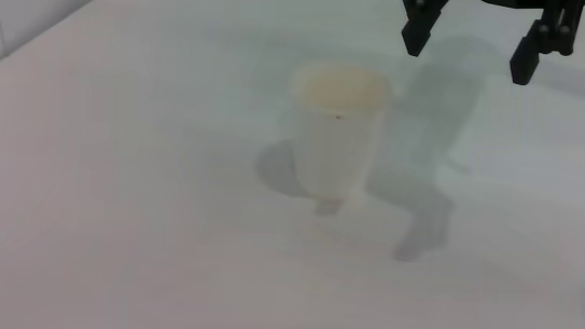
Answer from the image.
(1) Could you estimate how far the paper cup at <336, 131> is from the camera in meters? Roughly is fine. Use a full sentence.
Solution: The camera is separated from the paper cup at <336, 131> by 0.43 m.
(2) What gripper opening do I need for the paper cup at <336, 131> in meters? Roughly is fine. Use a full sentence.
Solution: A grasp on the paper cup at <336, 131> requires a jaw opening of about 0.06 m.
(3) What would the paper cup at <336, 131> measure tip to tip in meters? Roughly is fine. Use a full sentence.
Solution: Based on the photo, the length of the paper cup at <336, 131> is estimated at 0.10 m.
